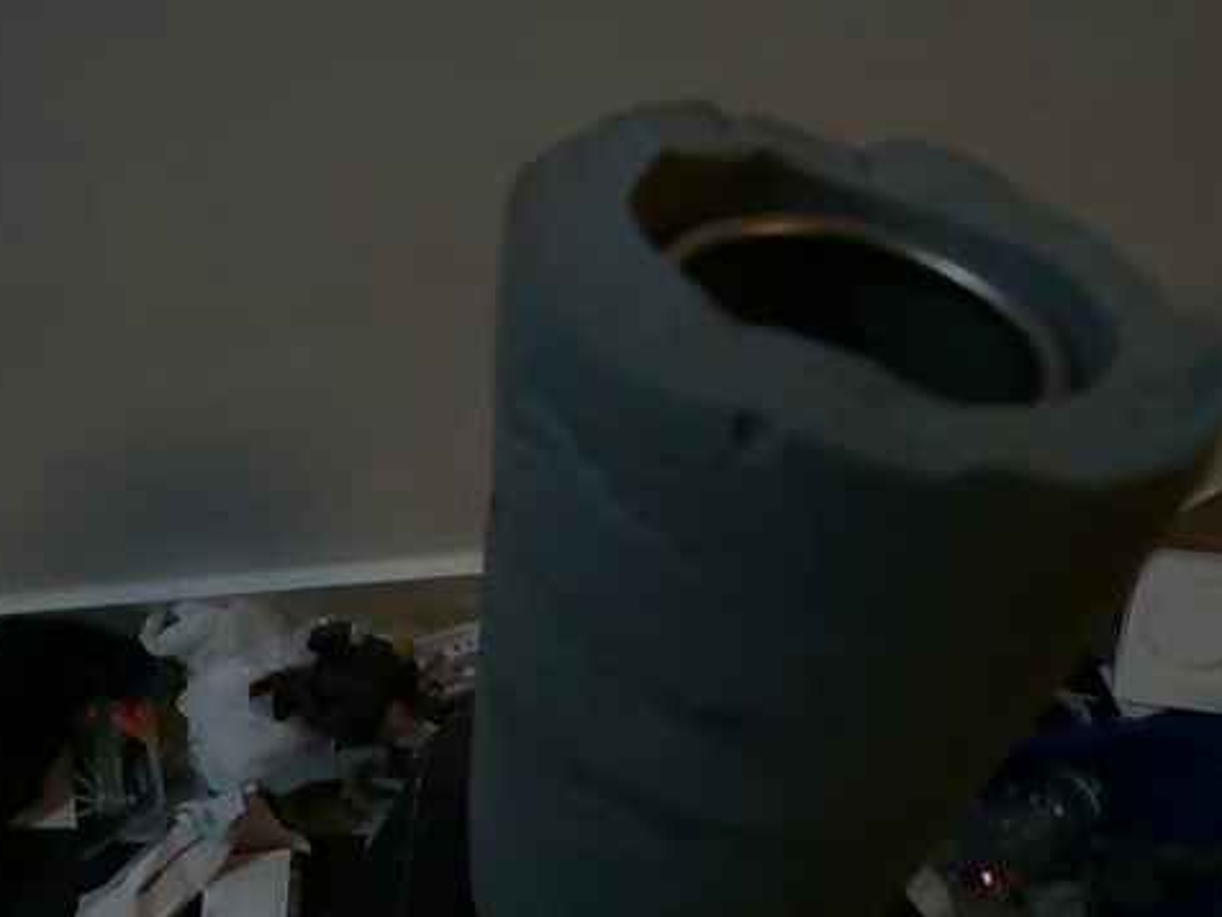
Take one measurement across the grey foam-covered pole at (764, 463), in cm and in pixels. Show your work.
Physical size ≈ 5.3 cm
Endpoints: (471, 865), (982, 166)
Size in the image = √((982 − 471)² + (865 − 166)²) = 866 px
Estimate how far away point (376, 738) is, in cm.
69.9
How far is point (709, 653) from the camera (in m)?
0.052
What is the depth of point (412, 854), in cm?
7.0
